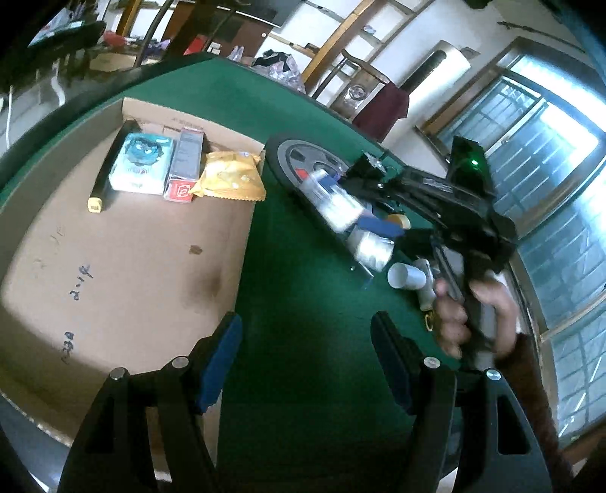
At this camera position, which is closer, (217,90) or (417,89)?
(217,90)

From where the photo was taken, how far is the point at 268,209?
24.3cm

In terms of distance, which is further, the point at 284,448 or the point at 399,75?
the point at 399,75

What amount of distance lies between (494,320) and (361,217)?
19.0cm

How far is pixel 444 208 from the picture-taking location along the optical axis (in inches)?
6.34

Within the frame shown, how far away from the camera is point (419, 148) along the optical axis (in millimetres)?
1653

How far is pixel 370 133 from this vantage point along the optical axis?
114.7 cm

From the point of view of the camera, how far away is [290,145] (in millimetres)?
346

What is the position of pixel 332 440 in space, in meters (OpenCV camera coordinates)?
(0.023, 0.148, 0.147)

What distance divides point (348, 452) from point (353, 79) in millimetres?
1482

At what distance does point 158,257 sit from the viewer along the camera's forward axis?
148 millimetres

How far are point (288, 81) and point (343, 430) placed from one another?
1.947 meters

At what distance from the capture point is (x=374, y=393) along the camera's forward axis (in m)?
0.194

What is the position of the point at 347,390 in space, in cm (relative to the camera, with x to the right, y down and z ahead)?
(3.9, 11.7, 18.1)

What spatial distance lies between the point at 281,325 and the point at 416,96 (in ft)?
6.727

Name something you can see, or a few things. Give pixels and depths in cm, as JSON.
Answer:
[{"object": "cardboard tray", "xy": [114, 265], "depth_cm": 12.3}]

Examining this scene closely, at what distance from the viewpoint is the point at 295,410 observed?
149mm

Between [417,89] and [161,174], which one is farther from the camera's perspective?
[417,89]
